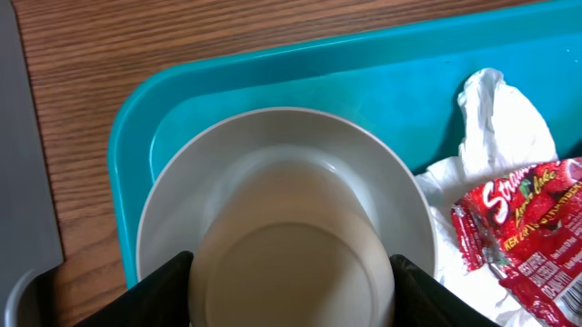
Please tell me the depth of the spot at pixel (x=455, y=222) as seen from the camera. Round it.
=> 12 centimeters
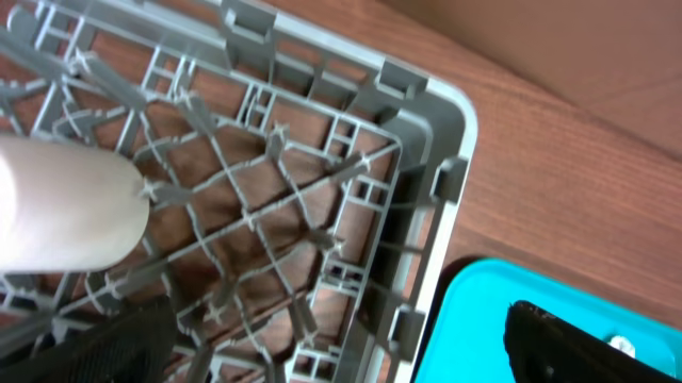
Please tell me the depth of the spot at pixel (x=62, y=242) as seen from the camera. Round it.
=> 16 centimeters
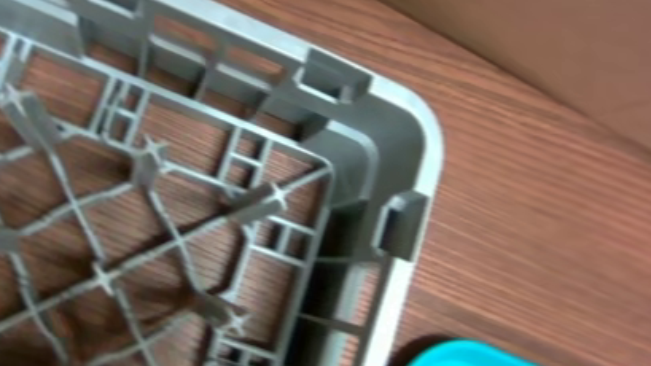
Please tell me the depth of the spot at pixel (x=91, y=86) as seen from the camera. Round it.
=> 27 centimeters
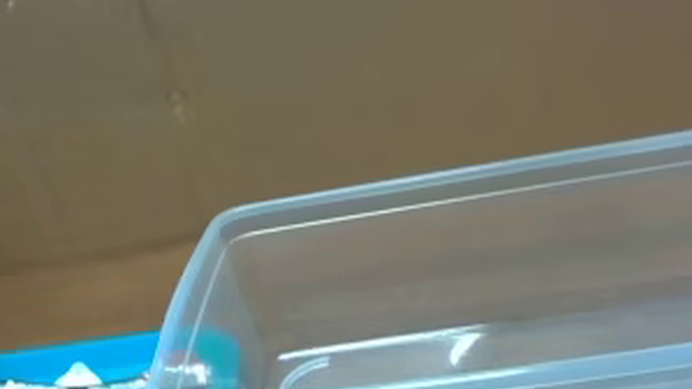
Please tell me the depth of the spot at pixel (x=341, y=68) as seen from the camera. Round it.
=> 59 centimeters
